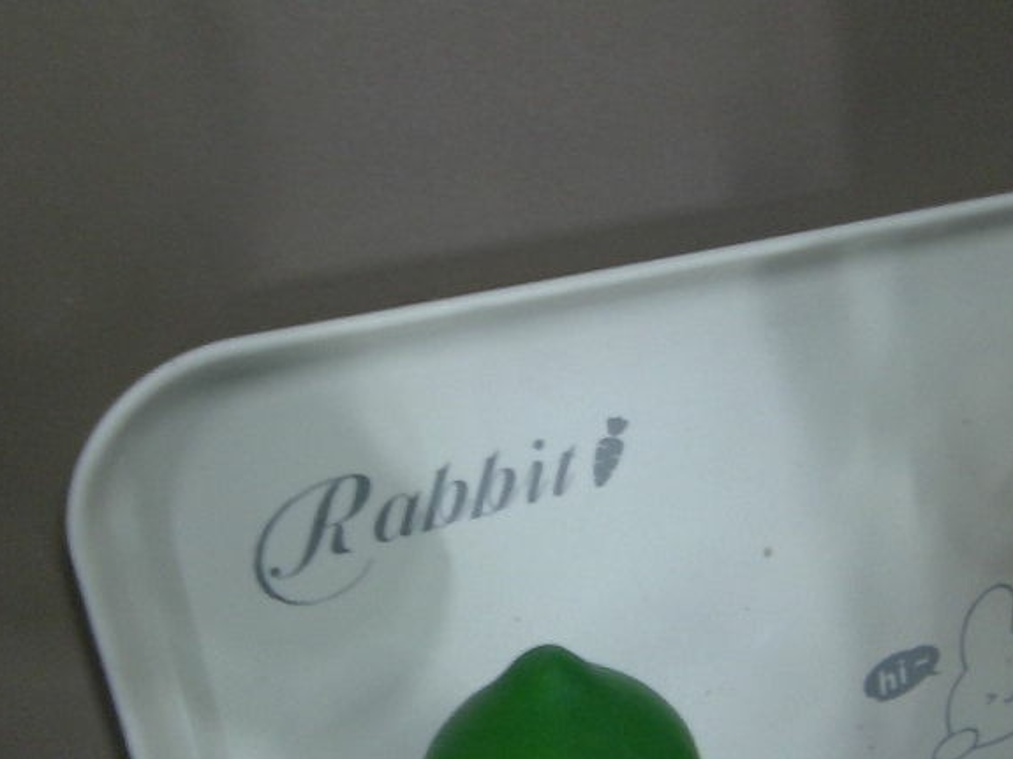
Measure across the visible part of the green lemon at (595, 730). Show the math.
Physical size ≈ 4.1 cm
Endpoints: (441, 730), (687, 730)
Size in the image = 687 - 441 = 246 px
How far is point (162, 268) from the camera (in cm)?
15.3
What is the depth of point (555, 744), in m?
0.120
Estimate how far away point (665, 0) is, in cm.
17.4
